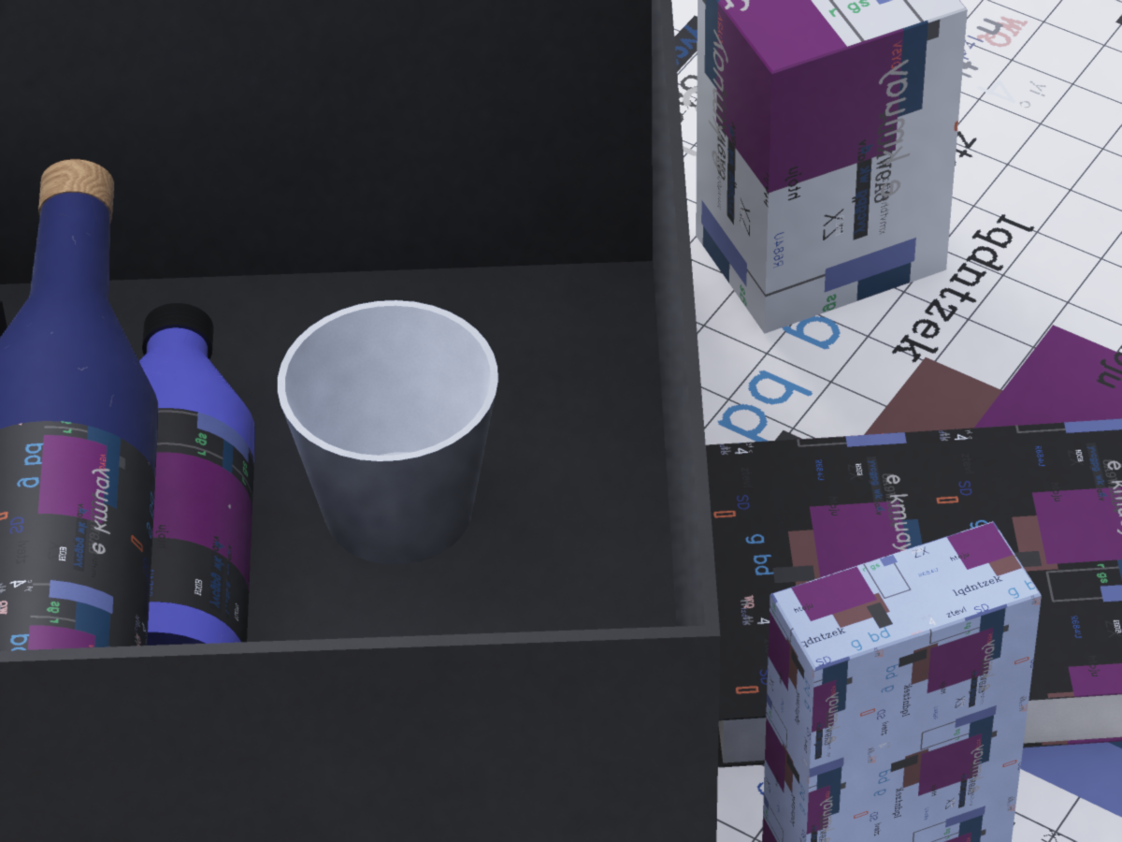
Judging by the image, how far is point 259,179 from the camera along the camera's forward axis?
1.55 metres

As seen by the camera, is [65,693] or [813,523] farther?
[813,523]

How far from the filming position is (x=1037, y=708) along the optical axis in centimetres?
139.0

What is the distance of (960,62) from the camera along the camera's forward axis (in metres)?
1.50

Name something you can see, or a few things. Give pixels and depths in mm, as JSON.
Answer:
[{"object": "bottle", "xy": [74, 439], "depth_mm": 1336}, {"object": "box", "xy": [826, 147], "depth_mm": 1496}]

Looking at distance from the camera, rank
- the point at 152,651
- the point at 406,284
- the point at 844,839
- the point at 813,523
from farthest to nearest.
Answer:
the point at 406,284, the point at 813,523, the point at 844,839, the point at 152,651

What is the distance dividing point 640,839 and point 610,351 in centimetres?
35.6

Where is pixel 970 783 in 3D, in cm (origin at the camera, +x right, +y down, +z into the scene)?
(15.0, 13.3, 129.4)

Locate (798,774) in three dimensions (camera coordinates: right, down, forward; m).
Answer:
(0.085, 0.126, 1.263)

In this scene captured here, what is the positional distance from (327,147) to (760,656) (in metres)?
0.31

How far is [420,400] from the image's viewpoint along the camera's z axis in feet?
4.90

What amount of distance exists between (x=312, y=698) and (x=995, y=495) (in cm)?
38.3

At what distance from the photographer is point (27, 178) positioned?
154.4 cm

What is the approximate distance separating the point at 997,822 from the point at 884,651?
5.40 inches

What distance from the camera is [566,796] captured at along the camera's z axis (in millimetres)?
1227

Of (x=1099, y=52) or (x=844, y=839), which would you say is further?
(x=1099, y=52)

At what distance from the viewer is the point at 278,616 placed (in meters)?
1.46

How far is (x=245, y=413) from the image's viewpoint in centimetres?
146.8
